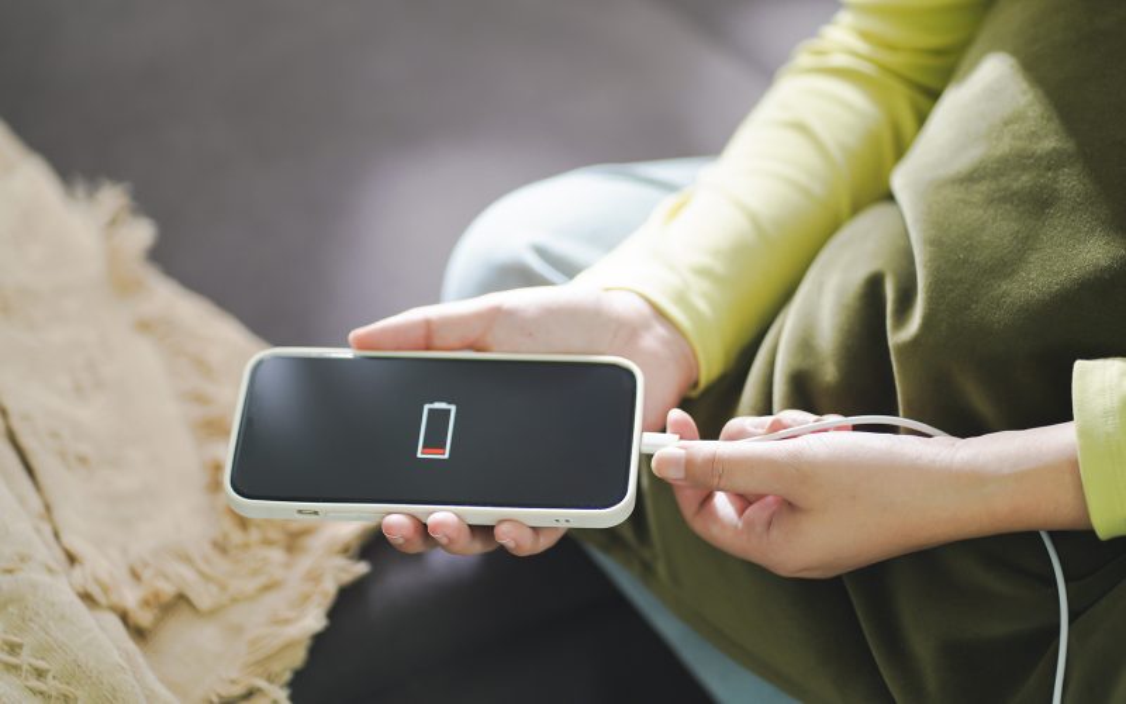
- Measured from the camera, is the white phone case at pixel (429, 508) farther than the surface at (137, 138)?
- no
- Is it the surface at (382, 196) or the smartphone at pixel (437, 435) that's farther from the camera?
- the surface at (382, 196)
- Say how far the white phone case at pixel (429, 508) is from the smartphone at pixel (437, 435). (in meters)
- 0.031 meters
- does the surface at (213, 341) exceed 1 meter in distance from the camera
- no
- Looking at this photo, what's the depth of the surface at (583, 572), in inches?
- 28.3 inches
